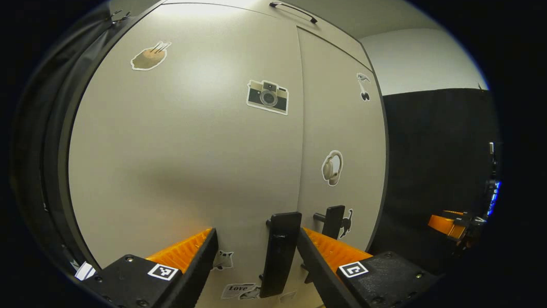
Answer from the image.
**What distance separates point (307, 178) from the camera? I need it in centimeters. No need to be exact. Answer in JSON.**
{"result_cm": 18}

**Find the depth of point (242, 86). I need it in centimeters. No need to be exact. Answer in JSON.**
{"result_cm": 15}

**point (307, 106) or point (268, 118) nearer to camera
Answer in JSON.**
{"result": "point (268, 118)"}

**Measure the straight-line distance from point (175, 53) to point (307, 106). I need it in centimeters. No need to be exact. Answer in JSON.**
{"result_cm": 16}

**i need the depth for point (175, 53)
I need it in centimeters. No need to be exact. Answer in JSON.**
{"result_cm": 12}

